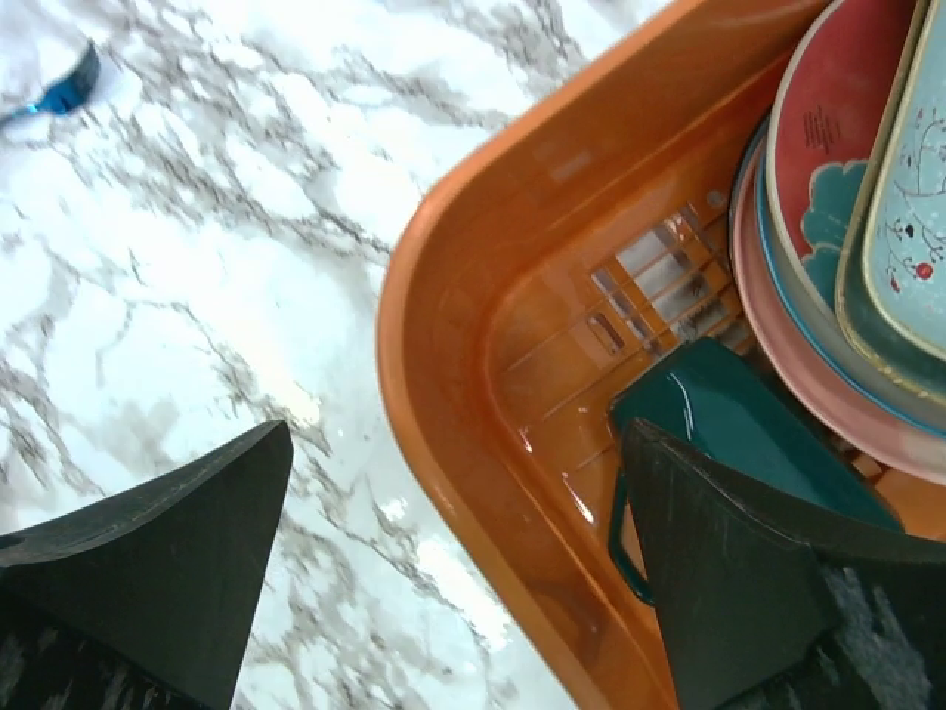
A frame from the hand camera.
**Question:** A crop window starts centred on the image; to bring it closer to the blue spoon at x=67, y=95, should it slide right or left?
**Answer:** left

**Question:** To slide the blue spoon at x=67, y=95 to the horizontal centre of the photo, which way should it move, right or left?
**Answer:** right

